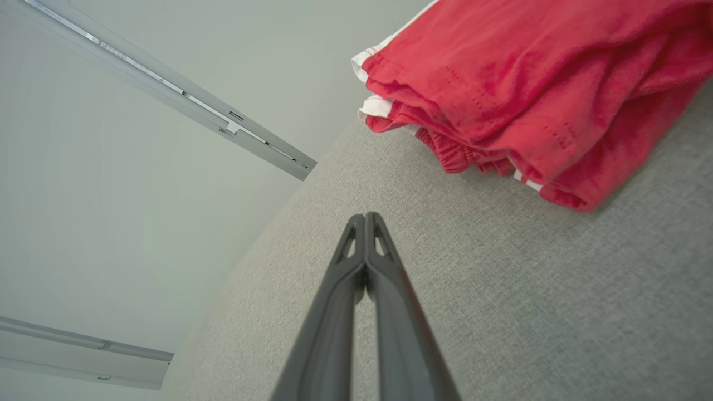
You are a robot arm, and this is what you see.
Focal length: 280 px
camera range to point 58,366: 0.883 m.
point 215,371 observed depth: 0.347 m.
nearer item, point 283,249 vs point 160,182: Point 283,249.
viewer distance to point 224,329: 0.388 m.
